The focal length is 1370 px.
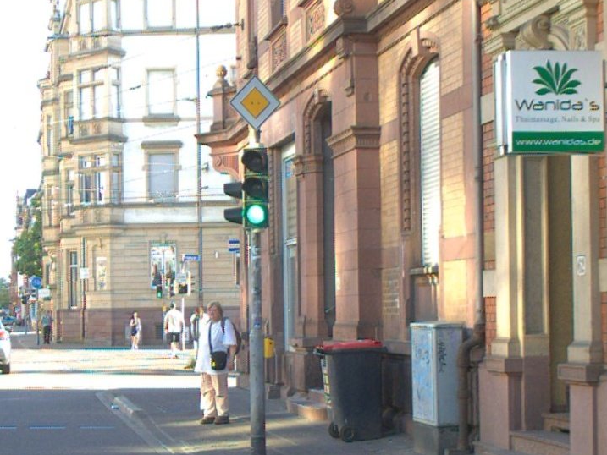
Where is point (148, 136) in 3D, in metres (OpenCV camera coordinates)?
(-7.35, -4.12, 64.96)

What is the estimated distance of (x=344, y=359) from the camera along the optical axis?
51.0 feet

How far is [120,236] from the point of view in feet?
212

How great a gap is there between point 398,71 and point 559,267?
452cm

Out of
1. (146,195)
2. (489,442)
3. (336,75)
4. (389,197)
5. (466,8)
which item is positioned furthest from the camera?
(146,195)

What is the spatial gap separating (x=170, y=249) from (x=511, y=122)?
200ft

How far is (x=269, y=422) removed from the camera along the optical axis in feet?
59.7

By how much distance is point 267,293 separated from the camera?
22.6 meters

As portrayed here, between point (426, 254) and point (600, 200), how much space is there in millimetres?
5111

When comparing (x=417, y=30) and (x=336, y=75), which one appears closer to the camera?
(x=417, y=30)

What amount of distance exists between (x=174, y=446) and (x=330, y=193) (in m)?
5.02

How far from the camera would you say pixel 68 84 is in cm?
7134

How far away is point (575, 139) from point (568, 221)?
2.69 m

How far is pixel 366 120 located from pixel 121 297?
48.4 m

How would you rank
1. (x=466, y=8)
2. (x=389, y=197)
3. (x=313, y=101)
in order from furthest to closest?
(x=313, y=101) → (x=389, y=197) → (x=466, y=8)

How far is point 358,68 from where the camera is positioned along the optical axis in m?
17.2

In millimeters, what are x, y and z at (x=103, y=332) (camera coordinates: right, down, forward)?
(-9474, 4751, 64458)

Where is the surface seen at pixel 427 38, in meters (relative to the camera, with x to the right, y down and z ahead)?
(1.34, -1.96, 15.28)

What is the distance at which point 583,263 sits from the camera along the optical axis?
11287 mm

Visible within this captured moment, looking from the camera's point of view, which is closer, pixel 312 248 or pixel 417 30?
pixel 417 30

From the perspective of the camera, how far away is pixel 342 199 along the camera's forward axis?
18.0m

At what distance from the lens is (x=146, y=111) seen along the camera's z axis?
6502 cm

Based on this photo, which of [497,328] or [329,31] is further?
[329,31]
